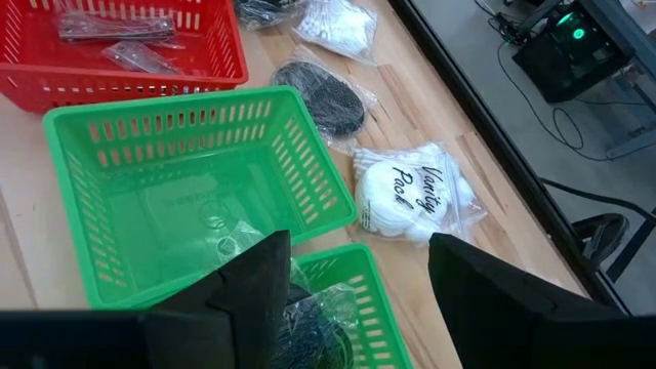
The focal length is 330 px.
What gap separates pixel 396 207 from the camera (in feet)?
0.917

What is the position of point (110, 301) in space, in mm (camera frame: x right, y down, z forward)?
(-101, 54, 153)

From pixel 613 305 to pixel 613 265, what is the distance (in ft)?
6.724

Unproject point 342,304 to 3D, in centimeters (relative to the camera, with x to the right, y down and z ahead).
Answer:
(0.9, 7.2, 20.3)

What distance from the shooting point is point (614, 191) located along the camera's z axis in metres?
2.268

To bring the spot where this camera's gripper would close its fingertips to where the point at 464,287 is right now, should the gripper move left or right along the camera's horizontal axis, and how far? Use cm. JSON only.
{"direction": "right", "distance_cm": 2.3}

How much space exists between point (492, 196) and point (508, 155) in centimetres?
6.4

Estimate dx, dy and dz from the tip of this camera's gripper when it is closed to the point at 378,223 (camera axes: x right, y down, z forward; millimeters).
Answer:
(32, 13, 168)

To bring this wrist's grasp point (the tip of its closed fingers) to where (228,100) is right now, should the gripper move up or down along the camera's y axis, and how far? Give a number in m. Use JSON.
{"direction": "up", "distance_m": 0.076}

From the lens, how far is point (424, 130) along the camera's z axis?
38.0 cm

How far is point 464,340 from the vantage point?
0.083m

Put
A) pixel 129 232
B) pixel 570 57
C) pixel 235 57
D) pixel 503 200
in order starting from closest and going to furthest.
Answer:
pixel 129 232, pixel 235 57, pixel 503 200, pixel 570 57

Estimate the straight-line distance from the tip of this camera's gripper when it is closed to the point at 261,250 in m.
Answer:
0.035

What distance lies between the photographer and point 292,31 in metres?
0.359

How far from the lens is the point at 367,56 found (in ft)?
1.272

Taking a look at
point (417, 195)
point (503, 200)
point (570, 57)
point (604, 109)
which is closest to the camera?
point (417, 195)

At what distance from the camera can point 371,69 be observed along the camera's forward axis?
0.388m

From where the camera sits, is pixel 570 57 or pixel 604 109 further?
pixel 604 109

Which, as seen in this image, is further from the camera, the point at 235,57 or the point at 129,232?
the point at 235,57

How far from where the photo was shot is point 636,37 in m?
2.044

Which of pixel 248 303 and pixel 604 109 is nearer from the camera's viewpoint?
pixel 248 303

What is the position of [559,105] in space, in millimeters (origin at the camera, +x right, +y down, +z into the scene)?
(1742, -611, 2485)

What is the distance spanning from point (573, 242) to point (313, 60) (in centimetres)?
36.0

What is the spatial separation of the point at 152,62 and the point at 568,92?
2.816 metres

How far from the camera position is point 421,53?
446mm

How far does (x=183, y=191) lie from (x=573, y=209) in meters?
2.352

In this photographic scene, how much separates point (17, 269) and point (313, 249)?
18.0cm
